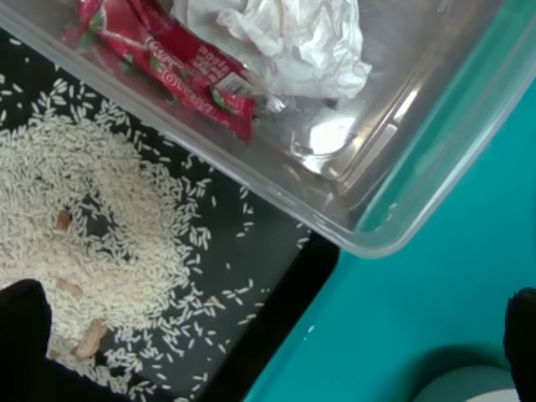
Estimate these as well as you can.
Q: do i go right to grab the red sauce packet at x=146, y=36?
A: no
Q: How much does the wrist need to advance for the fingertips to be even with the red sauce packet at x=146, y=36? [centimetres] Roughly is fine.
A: Around 17 centimetres forward.
